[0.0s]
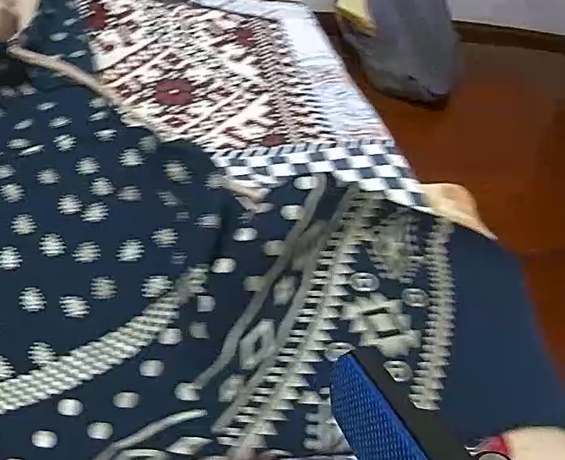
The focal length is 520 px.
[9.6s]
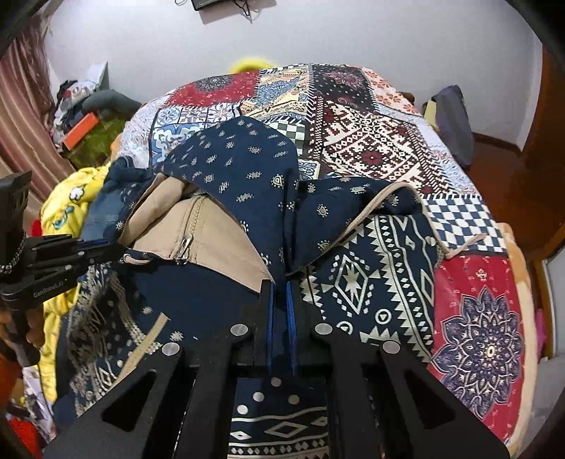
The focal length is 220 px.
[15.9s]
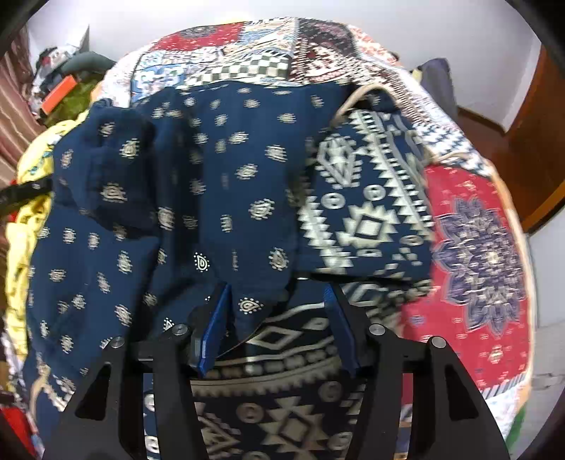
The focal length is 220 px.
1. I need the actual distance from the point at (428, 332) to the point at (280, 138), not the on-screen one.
15.2 centimetres
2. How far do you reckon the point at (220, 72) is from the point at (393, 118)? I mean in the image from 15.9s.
27.1 centimetres
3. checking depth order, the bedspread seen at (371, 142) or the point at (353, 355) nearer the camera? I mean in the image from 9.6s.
the point at (353, 355)
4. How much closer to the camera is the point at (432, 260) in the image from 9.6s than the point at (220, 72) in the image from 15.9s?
12.3 centimetres
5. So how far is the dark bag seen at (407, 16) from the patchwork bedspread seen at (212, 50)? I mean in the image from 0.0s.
97.5 centimetres
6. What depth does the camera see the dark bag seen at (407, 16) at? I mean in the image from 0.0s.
126.1 centimetres
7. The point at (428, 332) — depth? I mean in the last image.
9.9 centimetres
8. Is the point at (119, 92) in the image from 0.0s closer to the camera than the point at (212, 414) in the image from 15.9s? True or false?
false
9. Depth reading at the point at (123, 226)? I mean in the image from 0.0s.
26.1 centimetres
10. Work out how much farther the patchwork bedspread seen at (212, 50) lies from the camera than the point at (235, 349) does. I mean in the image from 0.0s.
22.1 centimetres
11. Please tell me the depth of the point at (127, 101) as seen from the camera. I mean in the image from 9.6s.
102.4 centimetres
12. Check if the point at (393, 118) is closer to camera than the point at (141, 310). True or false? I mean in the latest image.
false
